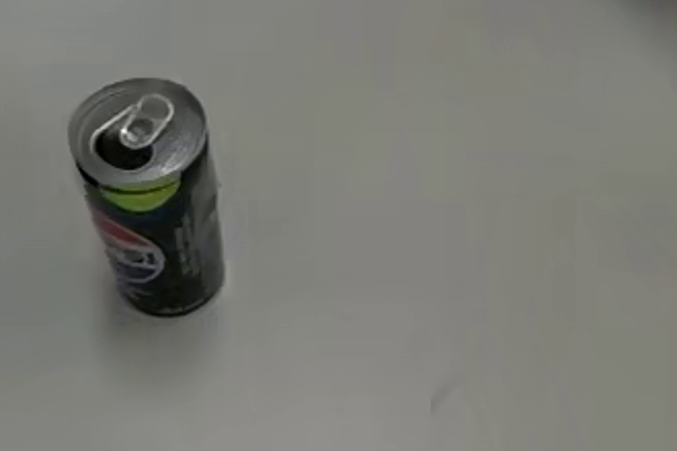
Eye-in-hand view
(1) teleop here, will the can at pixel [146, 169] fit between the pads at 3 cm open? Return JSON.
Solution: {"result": false}
